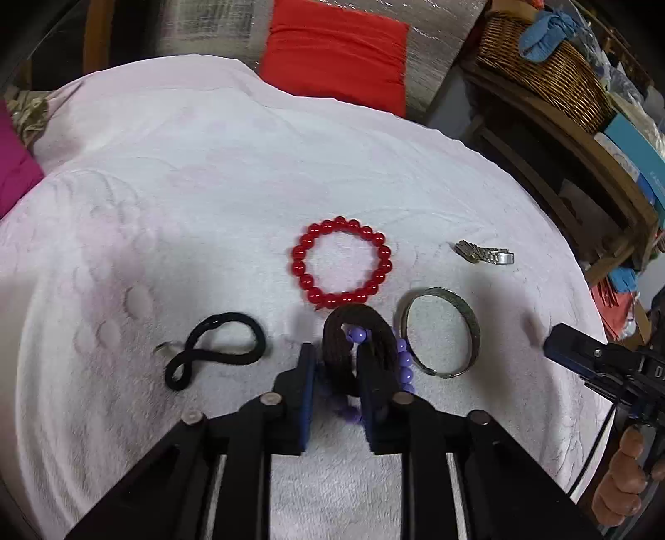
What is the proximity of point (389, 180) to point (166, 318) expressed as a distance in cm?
22.4

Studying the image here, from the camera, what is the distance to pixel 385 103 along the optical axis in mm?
516

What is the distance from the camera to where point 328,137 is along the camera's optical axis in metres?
0.26

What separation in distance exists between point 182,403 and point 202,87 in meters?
0.38

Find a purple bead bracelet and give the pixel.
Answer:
(401,362)

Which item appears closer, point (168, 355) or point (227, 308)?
point (168, 355)

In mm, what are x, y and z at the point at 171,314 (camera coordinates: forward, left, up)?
(114, 84, -15)

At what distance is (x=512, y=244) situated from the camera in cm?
24.8

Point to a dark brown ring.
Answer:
[358, 332]

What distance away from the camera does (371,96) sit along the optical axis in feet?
1.62

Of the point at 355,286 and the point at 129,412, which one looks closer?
the point at 129,412

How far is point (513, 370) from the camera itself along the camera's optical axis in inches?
5.79

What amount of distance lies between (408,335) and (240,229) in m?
0.12

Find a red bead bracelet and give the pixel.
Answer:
(342, 263)

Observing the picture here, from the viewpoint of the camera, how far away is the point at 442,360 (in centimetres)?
13.8

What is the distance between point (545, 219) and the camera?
15.51 inches

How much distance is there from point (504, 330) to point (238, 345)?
0.19 m

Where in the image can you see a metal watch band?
(484, 254)

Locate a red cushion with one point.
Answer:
(339, 54)

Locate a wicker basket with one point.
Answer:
(560, 82)

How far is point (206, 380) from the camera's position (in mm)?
104

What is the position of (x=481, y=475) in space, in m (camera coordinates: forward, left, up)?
(0.044, -0.039, -0.050)

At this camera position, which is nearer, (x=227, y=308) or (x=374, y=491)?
(x=374, y=491)
